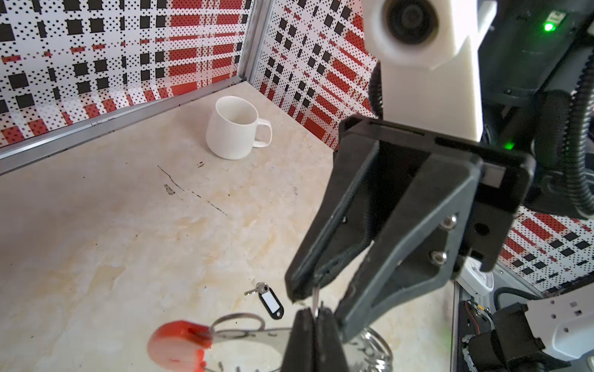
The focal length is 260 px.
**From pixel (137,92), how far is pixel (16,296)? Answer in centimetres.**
roughly 38.1 cm

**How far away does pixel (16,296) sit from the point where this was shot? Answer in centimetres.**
roughly 31.0 cm

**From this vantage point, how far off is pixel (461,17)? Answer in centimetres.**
roughly 8.1 cm

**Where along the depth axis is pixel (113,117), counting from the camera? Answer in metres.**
roughly 0.510 m

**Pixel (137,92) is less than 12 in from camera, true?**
no

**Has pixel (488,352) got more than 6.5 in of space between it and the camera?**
yes

